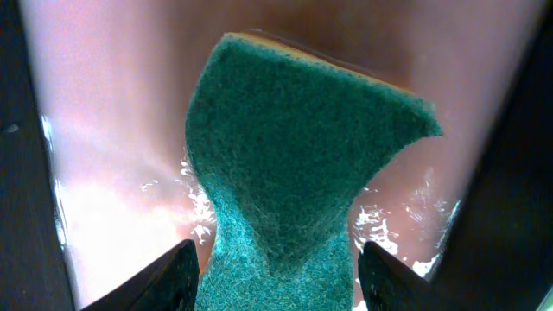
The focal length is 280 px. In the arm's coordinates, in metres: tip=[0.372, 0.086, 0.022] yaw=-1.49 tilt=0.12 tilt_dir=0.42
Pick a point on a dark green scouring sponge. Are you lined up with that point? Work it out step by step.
Dark green scouring sponge: at (300, 125)
Going straight down, the gripper lands at: (276, 255)
Gap right in the image ≈ 0.007 m
Gap up in the image ≈ 0.047 m
Image right, in the arm's axes = (cos(yaw), sin(yaw)) = (cos(-1.49), sin(-1.49)) = (0.081, -0.997)
Image up, in the arm's axes = (-sin(yaw), cos(yaw)) = (0.997, 0.081)
Move = gap right × image right + gap up × image up = 0.007 × (0.081, -0.997) + 0.047 × (0.997, 0.081) = (0.047, -0.003) m
New position = tip + move = (0.372, 0.086) + (0.047, -0.003) = (0.419, 0.083) m
Length of the move = √(0.047² + (-0.003)²) = 0.047 m
Lined up (within 0.02 m)? 0.047 ≥ 0.02, so no
